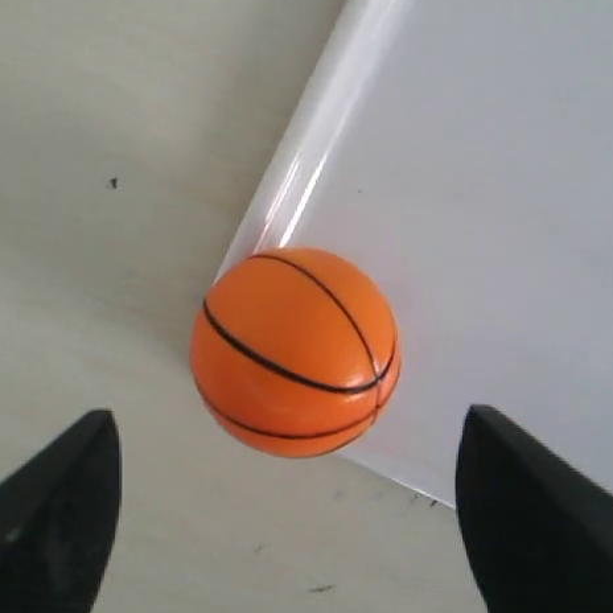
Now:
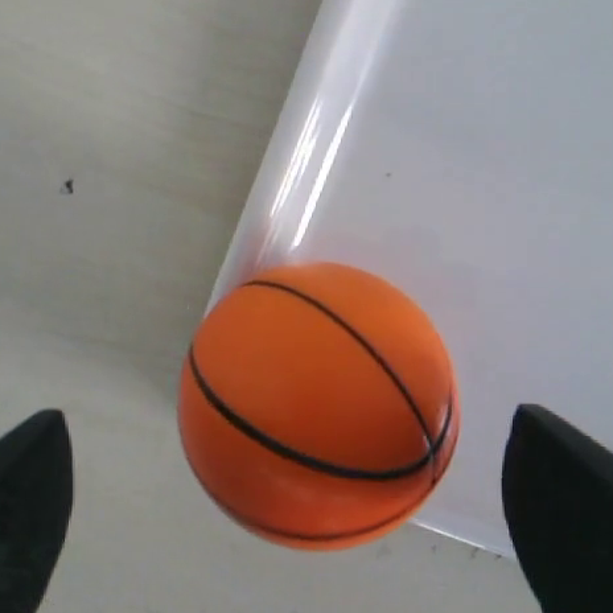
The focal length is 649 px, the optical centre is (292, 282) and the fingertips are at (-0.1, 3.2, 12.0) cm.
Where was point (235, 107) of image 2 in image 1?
[247, 133]
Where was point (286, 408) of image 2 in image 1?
[278, 340]
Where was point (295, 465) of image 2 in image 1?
[283, 379]
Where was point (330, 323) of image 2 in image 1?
[313, 285]
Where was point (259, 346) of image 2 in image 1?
[259, 297]
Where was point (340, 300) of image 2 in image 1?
[321, 271]
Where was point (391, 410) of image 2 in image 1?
[352, 348]
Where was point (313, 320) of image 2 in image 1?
[301, 282]
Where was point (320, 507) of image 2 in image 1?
[299, 412]
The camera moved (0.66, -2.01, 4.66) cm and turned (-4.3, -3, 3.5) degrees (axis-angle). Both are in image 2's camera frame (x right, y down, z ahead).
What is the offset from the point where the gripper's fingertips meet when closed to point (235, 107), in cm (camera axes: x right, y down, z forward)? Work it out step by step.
In image 1: (247, 133)
Lens distortion: small
Corrected for the turn = (247, 133) rotated by (4.3, 3, -3.5) degrees = (270, 83)
Parallax in x = 270 - 235 = 35 px
Pixels from centre = 270 - 292 = -22 px
Depth = (focal length * move right - pixels from centre * move ahead) / parallax = (649 * 0.66 - (-22) * 4.66) / 35 = (428.34 - (-102.52)) / 35 = 530.86 / 35 = 15.2 cm
Right of the camera = (x - centre x) * depth / focal length = (235 - 292) * 15.2 / 649 = -1.3 cm
Down from the camera = (y - centre y) * depth / focal length = (107 - 282) * 15.2 / 649 = -4.1 cm
From the fingertips = (right, down, depth) - fingertips = (-1.3, -4.1, 15.2) - (-0.1, 3.2, 12.0) = (-1.2, -7.3, 3.2) cm
Between the fingers? no
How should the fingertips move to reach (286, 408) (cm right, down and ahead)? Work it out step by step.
In image 1: (278, 340)
Lens distortion: small
Corrected for the turn = (278, 340) rotated by (4.3, 3, -3.5) degrees = (314, 291)
Parallax in y = 291 - 408 = -117 px
Pixels from centre = 291 - 282 = 9 px
Depth = (focal length * move down - pixels from centre * move ahead) / parallax = (649 * (-2.01) - 9 * 4.66) / (-117) = (-1304.49 - 41.94) / (-117) = -1346.43 / (-117) = 11.5 cm
Right of the camera = (x - centre x) * depth / focal length = (286 - 292) * 11.5 / 649 = -0.1 cm
Down from the camera = (y - centre y) * depth / focal length = (408 - 282) * 11.5 / 649 = 2.2 cm
From the fingertips = (right, down, depth) - fingertips = (-0.1, 2.2, 11.5) - (-0.1, 3.2, 12.0) = (0.0, -1.0, -0.5) cm
Between the fingers? maybe
